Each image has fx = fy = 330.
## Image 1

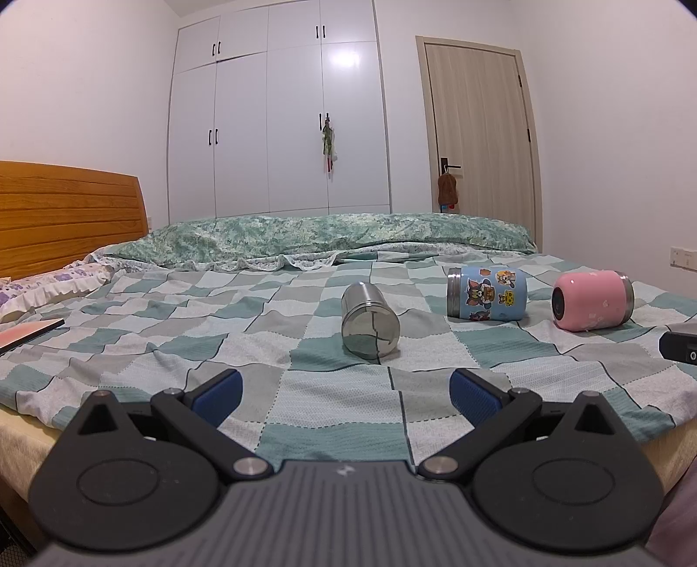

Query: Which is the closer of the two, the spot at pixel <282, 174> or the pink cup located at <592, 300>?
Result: The pink cup located at <592, 300> is closest.
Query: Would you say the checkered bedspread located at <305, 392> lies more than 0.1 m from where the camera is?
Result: Yep
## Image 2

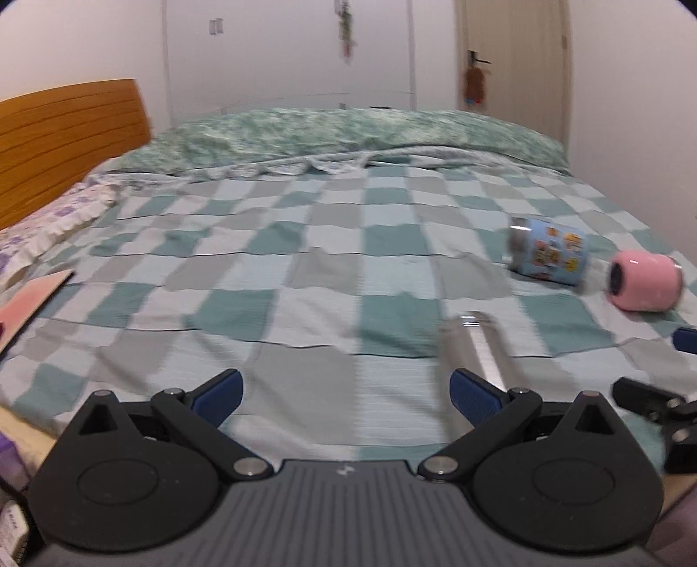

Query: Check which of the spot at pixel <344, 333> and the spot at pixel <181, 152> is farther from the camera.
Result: It would be the spot at pixel <181, 152>.
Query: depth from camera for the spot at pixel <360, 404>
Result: It's about 0.25 m away.
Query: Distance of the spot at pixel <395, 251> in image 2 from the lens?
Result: 0.47 m, roughly.
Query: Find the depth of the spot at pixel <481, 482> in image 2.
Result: It's about 0.05 m away.
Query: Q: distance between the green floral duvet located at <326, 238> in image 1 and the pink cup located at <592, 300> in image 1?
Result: I'd say 0.91 m.
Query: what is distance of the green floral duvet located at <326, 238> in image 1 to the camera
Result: Maybe 1.13 m.
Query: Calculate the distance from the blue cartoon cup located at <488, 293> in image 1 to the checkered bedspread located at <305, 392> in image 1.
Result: Around 0.29 m, point to point.
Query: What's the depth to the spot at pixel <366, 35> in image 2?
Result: About 1.61 m from the camera.
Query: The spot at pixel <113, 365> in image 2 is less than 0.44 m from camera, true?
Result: Yep
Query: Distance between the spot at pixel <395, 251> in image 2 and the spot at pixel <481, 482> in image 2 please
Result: Around 0.43 m.
